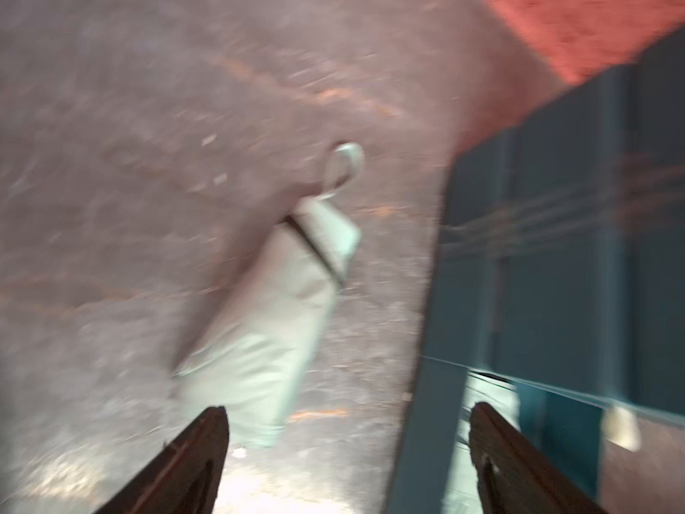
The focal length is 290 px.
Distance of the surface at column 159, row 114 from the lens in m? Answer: 0.207 m
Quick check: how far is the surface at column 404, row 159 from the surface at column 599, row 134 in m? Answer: 0.154 m
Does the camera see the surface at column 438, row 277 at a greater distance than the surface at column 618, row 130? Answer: Yes
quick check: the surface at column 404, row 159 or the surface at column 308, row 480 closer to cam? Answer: The surface at column 308, row 480
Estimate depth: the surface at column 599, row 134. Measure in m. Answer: 0.179 m
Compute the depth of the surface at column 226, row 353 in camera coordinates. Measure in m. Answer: 0.172 m
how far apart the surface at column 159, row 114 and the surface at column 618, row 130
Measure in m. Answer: 0.299 m
